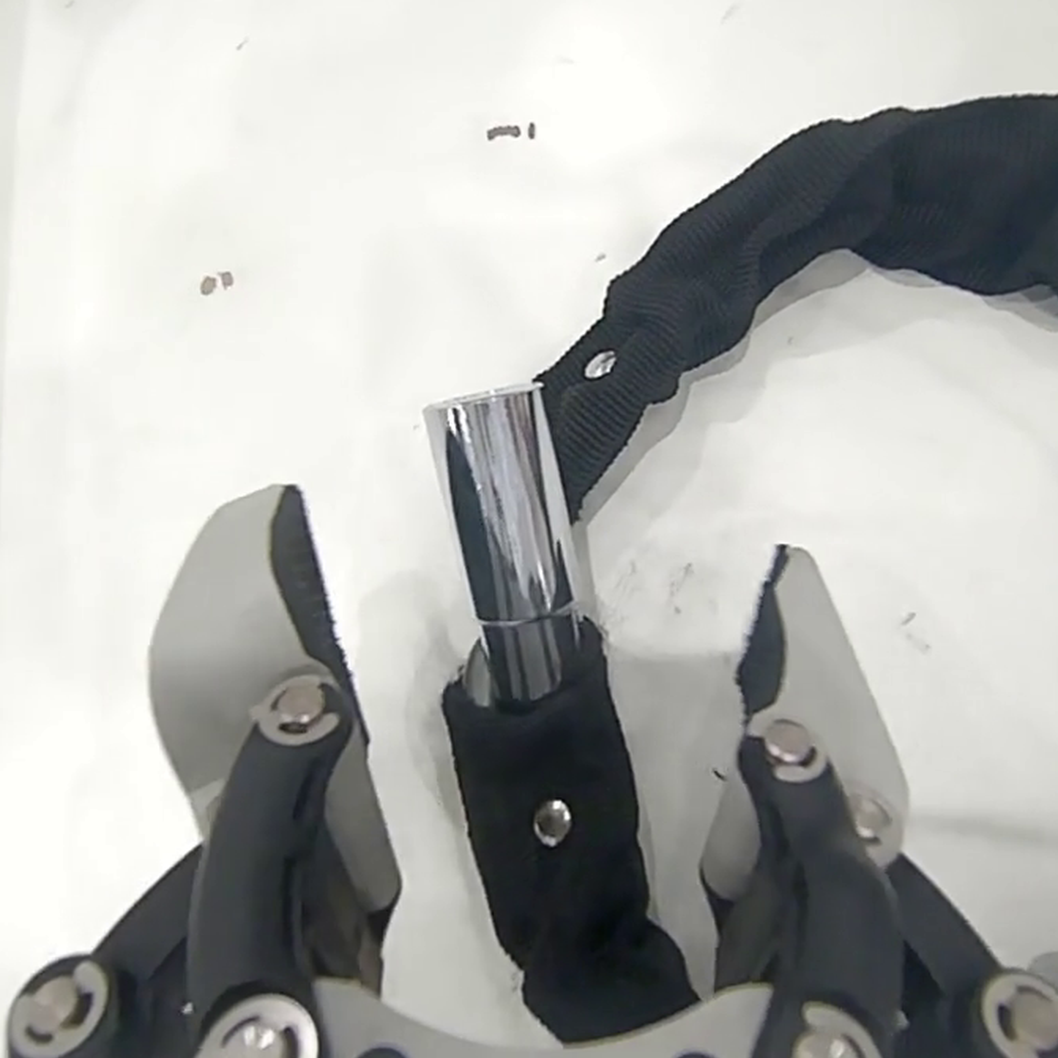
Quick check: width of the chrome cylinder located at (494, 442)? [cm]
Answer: 2 cm.
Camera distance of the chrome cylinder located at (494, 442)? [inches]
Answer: 4 in.
